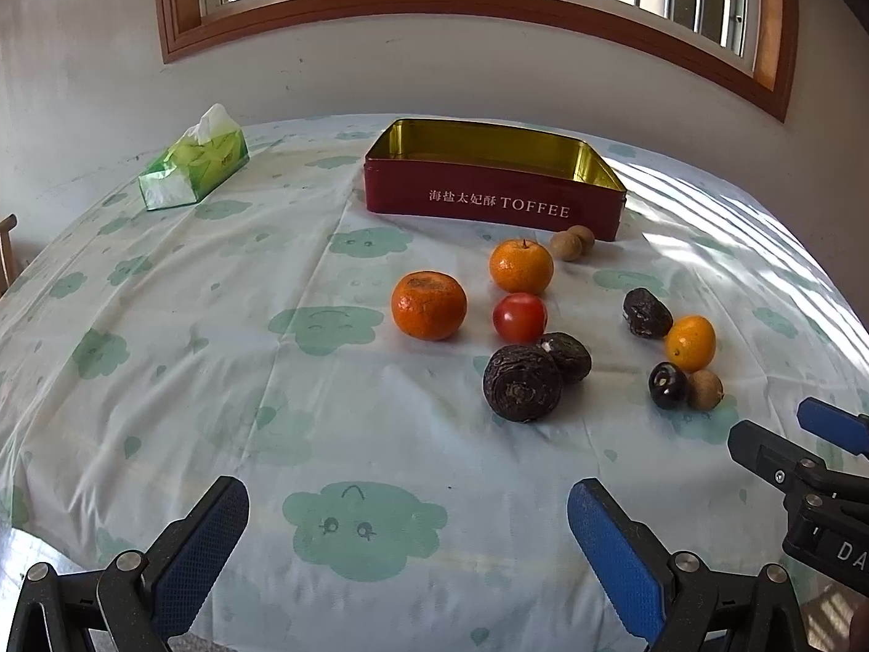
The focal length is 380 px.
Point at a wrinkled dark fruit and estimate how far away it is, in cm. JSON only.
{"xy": [523, 381], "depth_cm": 16.8}
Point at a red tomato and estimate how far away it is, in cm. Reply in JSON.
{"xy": [520, 317], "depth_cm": 19.9}
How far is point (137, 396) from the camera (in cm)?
19.0
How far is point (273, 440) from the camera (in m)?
0.175
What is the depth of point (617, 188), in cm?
28.8
